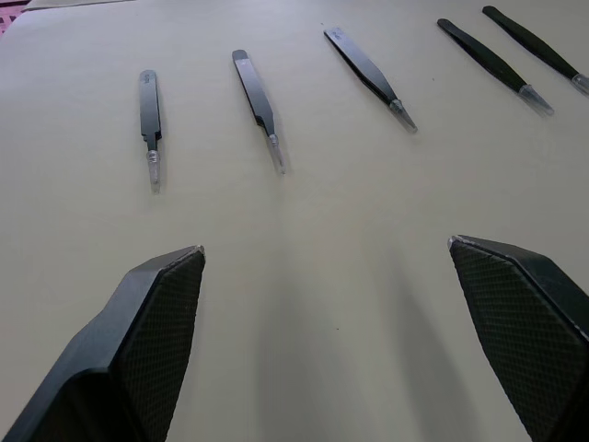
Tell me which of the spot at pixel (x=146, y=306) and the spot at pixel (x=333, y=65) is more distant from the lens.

the spot at pixel (x=333, y=65)

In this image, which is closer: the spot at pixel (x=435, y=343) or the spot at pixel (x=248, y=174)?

the spot at pixel (x=435, y=343)

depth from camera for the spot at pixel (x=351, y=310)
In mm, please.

~124 millimeters

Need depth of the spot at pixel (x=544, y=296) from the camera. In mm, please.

~64 millimeters

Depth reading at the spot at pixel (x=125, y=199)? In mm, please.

~158 millimeters

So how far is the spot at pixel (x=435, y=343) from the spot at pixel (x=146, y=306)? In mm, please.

~89 millimeters

